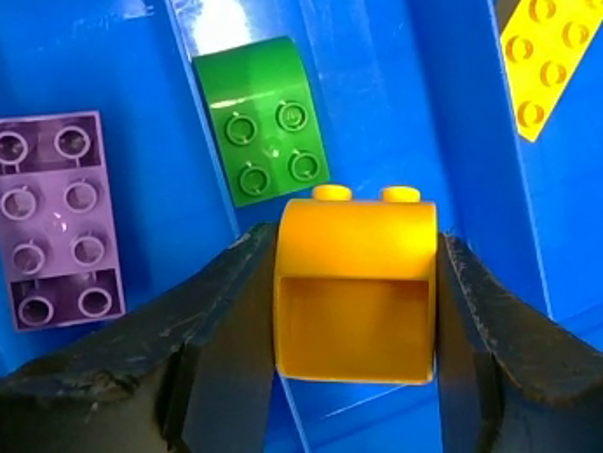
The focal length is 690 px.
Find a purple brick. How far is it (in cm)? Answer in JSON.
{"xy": [53, 216], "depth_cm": 19.2}
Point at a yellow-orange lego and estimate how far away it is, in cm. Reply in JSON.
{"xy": [356, 286], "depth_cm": 13.9}
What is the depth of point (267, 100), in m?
0.207
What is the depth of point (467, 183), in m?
0.238
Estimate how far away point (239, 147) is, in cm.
20.7
